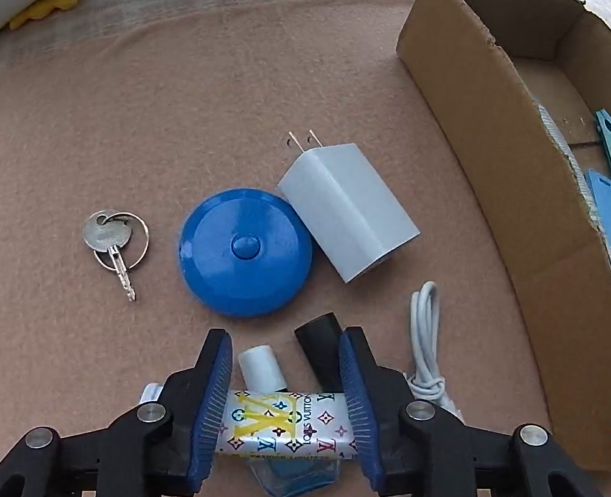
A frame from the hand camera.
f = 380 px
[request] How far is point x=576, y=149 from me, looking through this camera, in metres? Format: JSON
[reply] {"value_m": 0.199}
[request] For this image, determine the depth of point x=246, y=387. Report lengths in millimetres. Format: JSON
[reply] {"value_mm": 128}
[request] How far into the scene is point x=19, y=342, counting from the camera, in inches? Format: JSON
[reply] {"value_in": 4.7}
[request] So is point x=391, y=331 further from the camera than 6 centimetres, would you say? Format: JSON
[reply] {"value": true}
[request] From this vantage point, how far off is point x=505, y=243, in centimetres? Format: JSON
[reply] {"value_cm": 15.6}
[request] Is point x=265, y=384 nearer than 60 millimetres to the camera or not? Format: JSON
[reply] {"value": false}
